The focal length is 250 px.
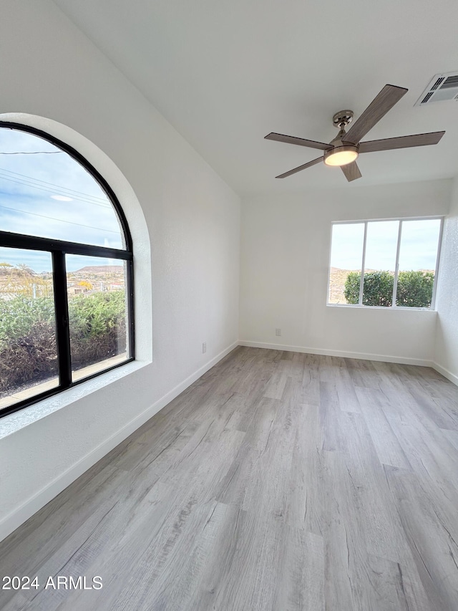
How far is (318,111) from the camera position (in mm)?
2154

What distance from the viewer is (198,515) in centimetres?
140

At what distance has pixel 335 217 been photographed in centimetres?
411

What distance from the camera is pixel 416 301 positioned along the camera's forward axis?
3932 millimetres

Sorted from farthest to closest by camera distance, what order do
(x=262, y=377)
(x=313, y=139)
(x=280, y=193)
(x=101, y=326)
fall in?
(x=280, y=193)
(x=262, y=377)
(x=313, y=139)
(x=101, y=326)

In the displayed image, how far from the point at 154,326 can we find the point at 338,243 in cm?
337

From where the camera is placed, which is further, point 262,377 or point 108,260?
point 262,377

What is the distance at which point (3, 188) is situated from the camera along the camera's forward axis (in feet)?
4.47

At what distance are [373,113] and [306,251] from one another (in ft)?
8.99

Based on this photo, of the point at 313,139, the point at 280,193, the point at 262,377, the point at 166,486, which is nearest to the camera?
the point at 166,486

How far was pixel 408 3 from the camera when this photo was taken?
1.31 metres

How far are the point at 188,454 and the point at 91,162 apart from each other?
7.46 ft

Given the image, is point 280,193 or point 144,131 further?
point 280,193

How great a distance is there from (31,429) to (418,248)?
194 inches

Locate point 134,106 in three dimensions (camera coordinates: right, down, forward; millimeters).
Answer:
(-739, -1563, 1968)

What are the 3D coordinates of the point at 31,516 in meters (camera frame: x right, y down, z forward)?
(-1.09, 1.16, 1.38)

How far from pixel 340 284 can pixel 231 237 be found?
202 centimetres

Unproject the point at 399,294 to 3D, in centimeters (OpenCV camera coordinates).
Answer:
(272, -17, 399)

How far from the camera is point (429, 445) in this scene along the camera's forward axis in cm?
204

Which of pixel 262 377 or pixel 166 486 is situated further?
pixel 262 377

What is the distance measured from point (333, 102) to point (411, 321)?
10.9 feet

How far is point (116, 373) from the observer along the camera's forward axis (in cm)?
205

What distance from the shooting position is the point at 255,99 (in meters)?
2.03
